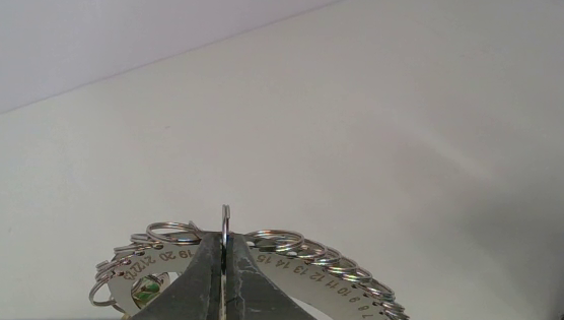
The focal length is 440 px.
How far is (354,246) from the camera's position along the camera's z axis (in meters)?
0.396

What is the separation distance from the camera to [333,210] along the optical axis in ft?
1.410

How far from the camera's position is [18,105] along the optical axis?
1.962ft

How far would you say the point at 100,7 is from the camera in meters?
0.595

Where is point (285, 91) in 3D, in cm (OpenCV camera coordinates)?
(0.3, -8.9, 59.2)

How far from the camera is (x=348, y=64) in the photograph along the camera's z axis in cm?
63.8

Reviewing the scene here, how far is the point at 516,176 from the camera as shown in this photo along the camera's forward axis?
456 mm

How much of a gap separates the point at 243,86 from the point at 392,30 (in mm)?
259

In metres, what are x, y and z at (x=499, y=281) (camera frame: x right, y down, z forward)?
(0.173, 0.098, 0.365)

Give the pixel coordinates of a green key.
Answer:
(148, 293)

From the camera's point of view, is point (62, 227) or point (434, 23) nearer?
point (62, 227)

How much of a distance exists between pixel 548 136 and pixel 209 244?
0.482m

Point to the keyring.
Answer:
(309,279)

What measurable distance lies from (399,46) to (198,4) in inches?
11.92

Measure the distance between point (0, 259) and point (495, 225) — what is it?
46.8 cm

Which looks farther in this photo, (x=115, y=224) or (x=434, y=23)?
(x=434, y=23)

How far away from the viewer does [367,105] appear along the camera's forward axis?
1.844ft

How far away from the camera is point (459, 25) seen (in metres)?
0.704
